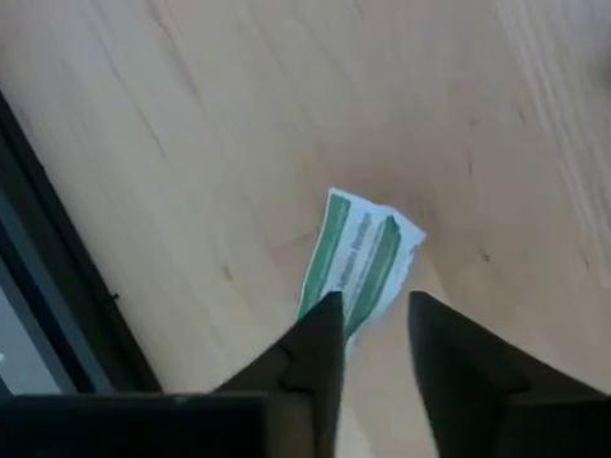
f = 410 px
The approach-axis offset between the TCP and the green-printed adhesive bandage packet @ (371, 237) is 27 mm.
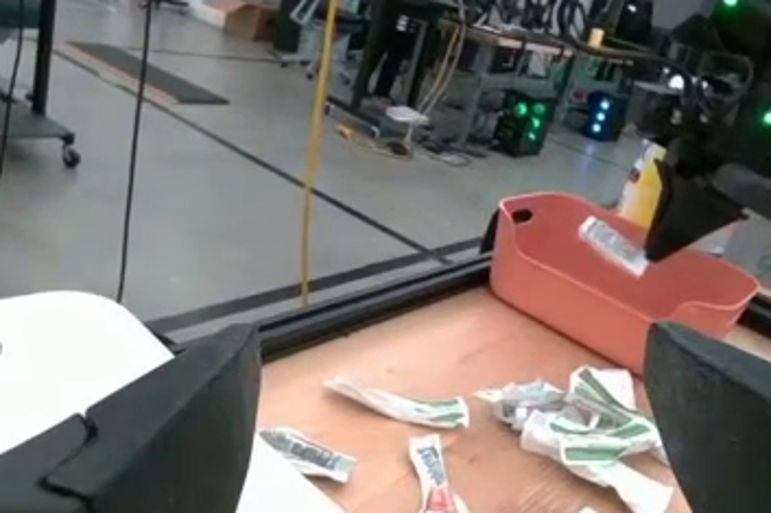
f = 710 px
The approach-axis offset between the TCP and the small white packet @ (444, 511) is 171 mm.
